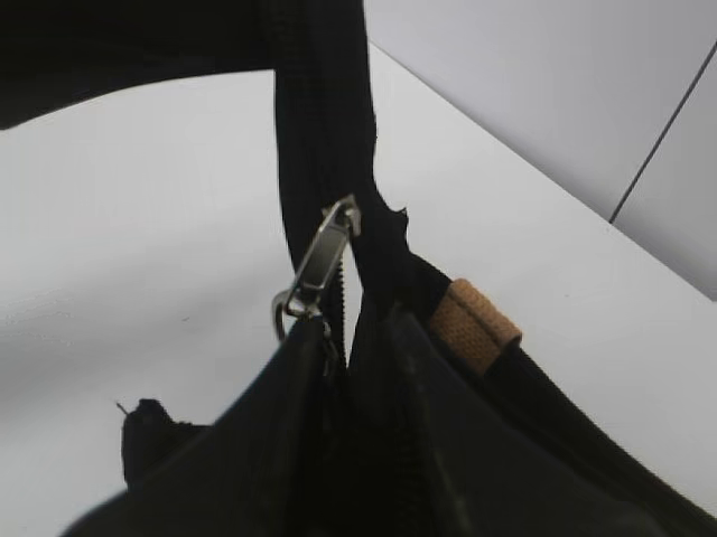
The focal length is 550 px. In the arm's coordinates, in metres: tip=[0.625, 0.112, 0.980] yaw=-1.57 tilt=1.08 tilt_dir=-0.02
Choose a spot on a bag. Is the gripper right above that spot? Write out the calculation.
Bag: at (437, 433)
Going straight down, the gripper lands: below the picture
Gap right in the picture ≈ 0.009 m
Gap up in the picture ≈ -0.028 m (as if seen from straight overhead; perspective puts the point's pixel above the landing spot)
Picture right, in the arm's axes = (cos(yaw), sin(yaw)) = (cos(-1.57), sin(-1.57)) = (0.001, -1.000)
Picture up, in the arm's axes = (-sin(yaw), cos(yaw)) = (1.000, 0.001)
Move = gap right * picture right + gap up * picture up = 0.009 * (0.001, -1.000) + (-0.028) * (1.000, 0.001) = (-0.028, -0.009) m
Goal = tip + move = (0.625, 0.112) + (-0.028, -0.009) = (0.597, 0.103) m
Length of the move = sqrt((-0.028)^2 + (-0.009)^2) = 0.029 m
Lined up (within 0.02 m)? 0.029 >= 0.02, so no
